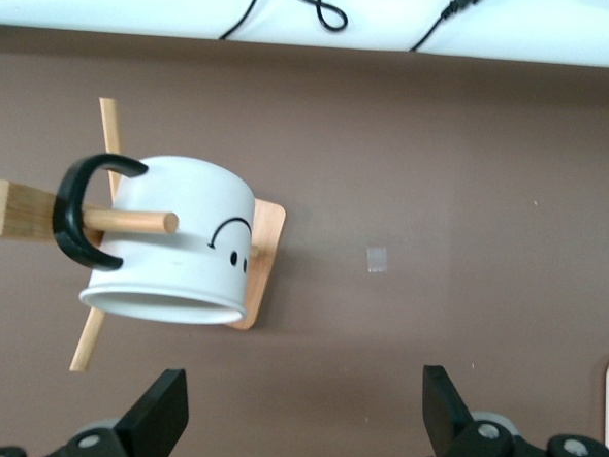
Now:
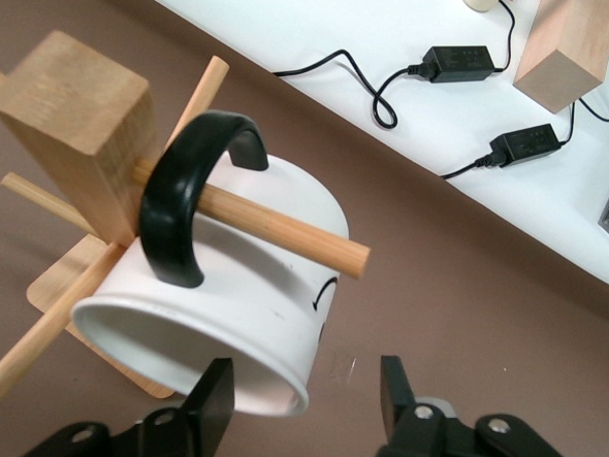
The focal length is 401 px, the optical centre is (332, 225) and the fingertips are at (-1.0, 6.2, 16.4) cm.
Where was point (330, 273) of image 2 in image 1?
[222, 219]
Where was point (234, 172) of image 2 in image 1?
[130, 183]
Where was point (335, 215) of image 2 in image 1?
[210, 178]
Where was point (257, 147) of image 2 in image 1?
[121, 162]
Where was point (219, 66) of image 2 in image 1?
[106, 103]
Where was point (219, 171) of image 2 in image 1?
[122, 187]
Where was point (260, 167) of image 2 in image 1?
[142, 172]
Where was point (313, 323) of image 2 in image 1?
[213, 257]
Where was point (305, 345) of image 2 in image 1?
[210, 273]
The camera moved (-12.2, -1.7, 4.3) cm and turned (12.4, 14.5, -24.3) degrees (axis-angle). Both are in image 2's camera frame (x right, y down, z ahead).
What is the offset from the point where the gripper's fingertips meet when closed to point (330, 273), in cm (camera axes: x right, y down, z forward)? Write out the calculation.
Match in image 1: (222, 219)
Lens distortion: small
Without the rotation = (222, 219) rotated by (-12.4, -14.5, 24.3) degrees = (98, 235)
Parallax in x = 98 - 330 = -232 px
Pixels from centre = 98 - 332 = -234 px
Depth = (focal length * move right - pixels from centre * move ahead) / parallax = (401 * (-12.2) - (-234) * 4.3) / (-232) = (-4892.2 - (-1006.2)) / (-232) = -3886 / (-232) = 16.8 cm
Right of the camera = (x - centre x) * depth / focal length = (330 - 332) * 16.8 / 401 = -0.1 cm
Down from the camera = (y - centre y) * depth / focal length = (273 - 225) * 16.8 / 401 = 2.0 cm
Offset = (right, down, depth) - fingertips = (-0.1, 2.0, 16.8) - (-1.0, 6.2, 16.4) = (0.9, -4.2, 0.4) cm
Between the fingers? no
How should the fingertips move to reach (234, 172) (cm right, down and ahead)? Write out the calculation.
Match in image 1: (130, 183)
Lens distortion: small
Without the rotation = (130, 183) rotated by (-12.4, -14.5, 24.3) degrees = (15, 153)
Parallax in x = 15 - 234 = -219 px
Pixels from centre = 15 - 332 = -317 px
Depth = (focal length * move right - pixels from centre * move ahead) / parallax = (401 * (-12.2) - (-317) * 4.3) / (-219) = (-4892.2 - (-1363.1)) / (-219) = -3529.1 / (-219) = 16.1 cm
Right of the camera = (x - centre x) * depth / focal length = (234 - 332) * 16.1 / 401 = -3.9 cm
Down from the camera = (y - centre y) * depth / focal length = (172 - 225) * 16.1 / 401 = -2.1 cm
Offset = (right, down, depth) - fingertips = (-3.9, -2.1, 16.1) - (-1.0, 6.2, 16.4) = (-2.9, -8.3, -0.3) cm
Between the fingers? no
